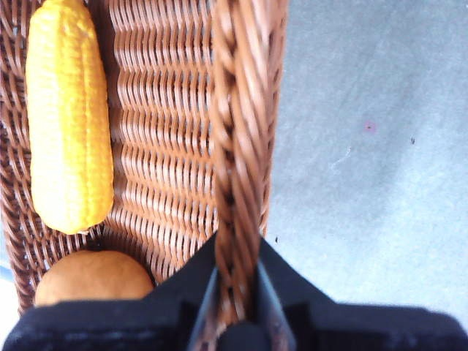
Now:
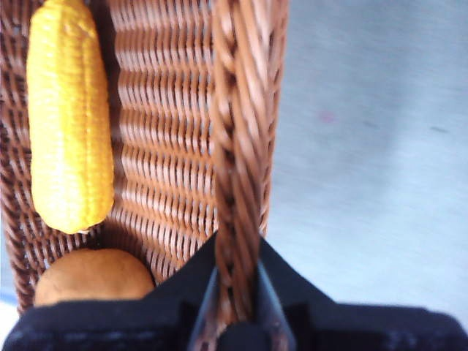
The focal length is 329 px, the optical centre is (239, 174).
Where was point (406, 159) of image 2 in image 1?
[440, 179]
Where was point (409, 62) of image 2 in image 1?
[458, 83]
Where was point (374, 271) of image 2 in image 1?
[392, 286]
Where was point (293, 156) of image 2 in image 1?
[326, 162]
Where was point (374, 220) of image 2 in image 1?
[399, 236]
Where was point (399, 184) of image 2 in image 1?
[430, 203]
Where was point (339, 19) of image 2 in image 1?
[394, 29]
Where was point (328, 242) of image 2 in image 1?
[349, 252]
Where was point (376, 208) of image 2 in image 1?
[403, 224]
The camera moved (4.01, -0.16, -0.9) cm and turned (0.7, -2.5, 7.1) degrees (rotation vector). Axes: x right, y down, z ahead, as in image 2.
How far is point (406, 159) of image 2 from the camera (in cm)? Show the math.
In image 1: (440, 179)
Lens distortion: small
Without the rotation = (440, 179) rotated by (-0.7, 2.5, -7.1) degrees = (459, 157)
Disparity in x = 459 - 406 = 53 px
Pixels from centre = 459 - 239 = 220 px
Depth = (focal length · move right - pixels from centre · move ahead) / disparity = (329 · 4.01 - 220 · (-0.9)) / 53 = (1319.29 - (-198)) / 53 = 1517.29 / 53 = 28.6 cm
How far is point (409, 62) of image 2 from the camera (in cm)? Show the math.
In image 1: (458, 83)
Lens distortion: small
Without the rotation = (458, 83) rotated by (-0.7, 2.5, -7.1) degrees = (465, 57)
Disparity in x = 465 - 409 = 56 px
Pixels from centre = 465 - 239 = 226 px
Depth = (focal length · move right - pixels from centre · move ahead) / disparity = (329 · 4.01 - 226 · (-0.9)) / 56 = (1319.29 - (-203.4)) / 56 = 1522.69 / 56 = 27.2 cm
